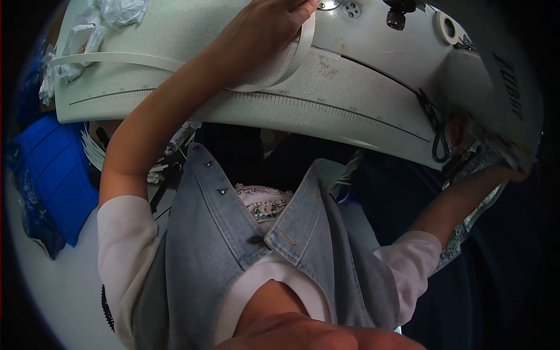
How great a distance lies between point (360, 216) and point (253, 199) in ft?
3.061

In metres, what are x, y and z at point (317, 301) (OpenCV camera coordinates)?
(0.043, 0.141, 0.162)

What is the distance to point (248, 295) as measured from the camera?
163 millimetres

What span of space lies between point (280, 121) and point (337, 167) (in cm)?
27.4

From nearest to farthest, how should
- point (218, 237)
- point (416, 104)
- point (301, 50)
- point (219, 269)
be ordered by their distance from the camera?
point (301, 50), point (219, 269), point (218, 237), point (416, 104)

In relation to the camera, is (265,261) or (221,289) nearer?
(221,289)

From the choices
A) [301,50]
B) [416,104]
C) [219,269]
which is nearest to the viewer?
[301,50]

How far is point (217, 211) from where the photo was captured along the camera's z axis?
0.217m

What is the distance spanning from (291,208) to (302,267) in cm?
7.2

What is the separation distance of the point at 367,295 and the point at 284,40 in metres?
0.291

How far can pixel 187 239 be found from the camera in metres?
0.181

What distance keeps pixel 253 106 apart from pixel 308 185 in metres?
0.138

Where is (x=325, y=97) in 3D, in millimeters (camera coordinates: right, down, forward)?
(60, -103, 214)

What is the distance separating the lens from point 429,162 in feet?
0.936

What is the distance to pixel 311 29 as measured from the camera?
0.458ft

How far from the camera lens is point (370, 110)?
8.83 inches

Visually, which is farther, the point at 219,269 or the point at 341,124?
the point at 341,124

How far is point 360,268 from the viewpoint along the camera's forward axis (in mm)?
195

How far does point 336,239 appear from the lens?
231mm

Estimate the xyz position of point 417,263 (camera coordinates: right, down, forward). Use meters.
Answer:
(0.195, 0.124, 0.175)

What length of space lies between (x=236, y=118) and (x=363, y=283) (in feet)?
0.889

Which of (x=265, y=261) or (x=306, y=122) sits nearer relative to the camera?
(x=265, y=261)

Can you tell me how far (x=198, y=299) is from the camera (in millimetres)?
134
